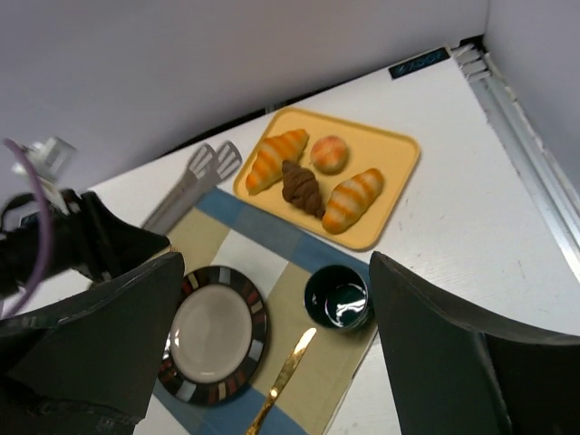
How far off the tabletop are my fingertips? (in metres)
0.412
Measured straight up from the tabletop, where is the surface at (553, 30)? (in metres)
0.113
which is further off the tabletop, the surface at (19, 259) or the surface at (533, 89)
surface at (19, 259)
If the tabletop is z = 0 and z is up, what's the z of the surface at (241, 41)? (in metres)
0.165
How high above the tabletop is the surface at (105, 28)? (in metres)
0.284
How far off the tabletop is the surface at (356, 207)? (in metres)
0.027
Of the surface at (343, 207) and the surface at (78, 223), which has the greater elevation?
surface at (78, 223)
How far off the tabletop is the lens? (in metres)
0.545
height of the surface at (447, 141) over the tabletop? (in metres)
0.000
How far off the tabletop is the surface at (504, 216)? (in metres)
0.000
